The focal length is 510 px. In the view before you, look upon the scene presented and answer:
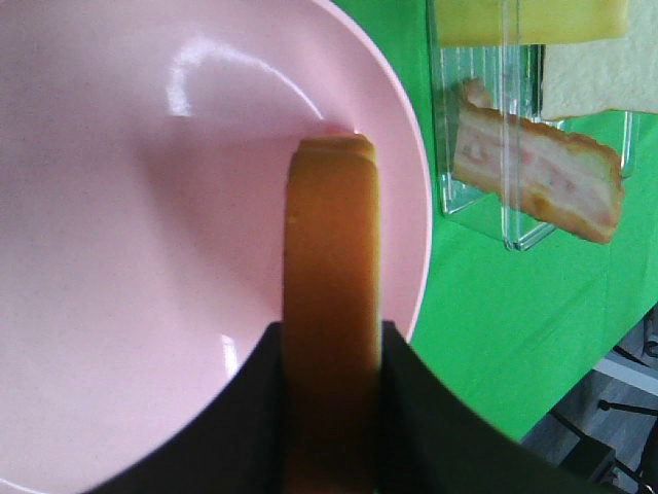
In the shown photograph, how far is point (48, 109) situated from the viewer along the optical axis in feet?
0.471

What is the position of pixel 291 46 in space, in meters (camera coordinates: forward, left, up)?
(0.182, 0.013, 0.063)

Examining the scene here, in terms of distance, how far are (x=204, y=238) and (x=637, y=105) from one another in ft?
0.818

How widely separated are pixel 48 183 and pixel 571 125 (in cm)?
30.6

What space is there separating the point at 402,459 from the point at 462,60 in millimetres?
204

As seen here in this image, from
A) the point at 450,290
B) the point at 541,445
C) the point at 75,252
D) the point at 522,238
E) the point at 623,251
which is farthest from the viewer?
the point at 541,445

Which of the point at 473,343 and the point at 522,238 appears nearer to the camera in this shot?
the point at 522,238

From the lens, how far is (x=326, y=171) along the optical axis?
0.094 meters

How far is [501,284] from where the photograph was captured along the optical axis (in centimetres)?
34.8

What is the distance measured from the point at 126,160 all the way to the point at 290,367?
4.08 inches

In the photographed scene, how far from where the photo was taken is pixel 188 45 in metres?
0.163

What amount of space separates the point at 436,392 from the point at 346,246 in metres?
0.029

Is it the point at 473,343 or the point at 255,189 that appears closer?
the point at 255,189

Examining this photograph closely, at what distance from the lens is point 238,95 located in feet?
0.591

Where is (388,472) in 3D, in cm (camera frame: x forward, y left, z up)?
(9.3, -1.1, -4.5)

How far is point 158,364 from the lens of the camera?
187 mm

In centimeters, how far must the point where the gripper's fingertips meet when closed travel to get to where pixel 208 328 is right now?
9.0

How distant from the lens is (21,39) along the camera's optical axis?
0.421ft

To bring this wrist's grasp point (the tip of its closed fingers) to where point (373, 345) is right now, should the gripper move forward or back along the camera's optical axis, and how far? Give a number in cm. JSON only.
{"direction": "back", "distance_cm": 2.9}

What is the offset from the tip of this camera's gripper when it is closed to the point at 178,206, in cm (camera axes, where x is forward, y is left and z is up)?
(5.9, 5.2, 3.8)

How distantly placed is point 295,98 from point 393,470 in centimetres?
14.1

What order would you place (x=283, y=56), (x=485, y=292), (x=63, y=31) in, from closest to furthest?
(x=63, y=31) < (x=283, y=56) < (x=485, y=292)

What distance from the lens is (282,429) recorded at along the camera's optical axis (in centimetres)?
9.0

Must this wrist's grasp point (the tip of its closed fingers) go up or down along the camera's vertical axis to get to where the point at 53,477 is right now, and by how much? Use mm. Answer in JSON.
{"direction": "down", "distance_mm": 50}

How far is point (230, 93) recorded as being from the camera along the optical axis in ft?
0.584

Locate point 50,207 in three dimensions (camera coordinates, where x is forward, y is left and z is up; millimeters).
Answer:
(152, 82, 5)

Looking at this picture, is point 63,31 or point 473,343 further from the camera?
point 473,343
